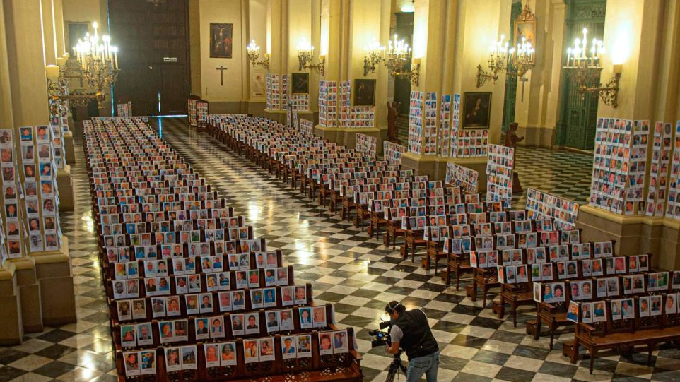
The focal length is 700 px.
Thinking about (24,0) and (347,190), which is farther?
(347,190)

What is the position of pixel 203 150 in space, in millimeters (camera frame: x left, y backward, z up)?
(5603, -28680, 1646)

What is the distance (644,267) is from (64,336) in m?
9.09

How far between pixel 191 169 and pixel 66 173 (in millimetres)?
3274

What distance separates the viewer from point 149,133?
25156 millimetres

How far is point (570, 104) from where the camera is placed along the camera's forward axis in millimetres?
29713

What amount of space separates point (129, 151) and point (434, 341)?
49.6ft

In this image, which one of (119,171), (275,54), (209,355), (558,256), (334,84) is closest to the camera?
(209,355)

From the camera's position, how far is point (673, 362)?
9625 mm

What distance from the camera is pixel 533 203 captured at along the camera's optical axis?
15.0 metres

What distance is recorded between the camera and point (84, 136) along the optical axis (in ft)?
88.6

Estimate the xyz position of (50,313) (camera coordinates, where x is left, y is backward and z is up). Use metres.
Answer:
(4.39, -10.48, -1.85)

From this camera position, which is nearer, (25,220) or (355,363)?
(355,363)

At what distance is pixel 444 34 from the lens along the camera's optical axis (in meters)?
19.5

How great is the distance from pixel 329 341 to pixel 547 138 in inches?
960

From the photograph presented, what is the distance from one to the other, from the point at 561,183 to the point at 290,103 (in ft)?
46.3

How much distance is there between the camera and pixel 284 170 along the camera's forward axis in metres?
22.2

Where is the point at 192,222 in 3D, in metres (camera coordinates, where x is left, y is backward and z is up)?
(2.62, -12.40, -0.57)

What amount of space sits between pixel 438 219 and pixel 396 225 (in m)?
1.22

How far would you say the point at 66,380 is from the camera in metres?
8.72

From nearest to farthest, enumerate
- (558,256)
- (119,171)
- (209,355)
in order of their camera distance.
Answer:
(209,355), (558,256), (119,171)

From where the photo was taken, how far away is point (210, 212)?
43.0ft

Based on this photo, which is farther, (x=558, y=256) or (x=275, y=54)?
(x=275, y=54)
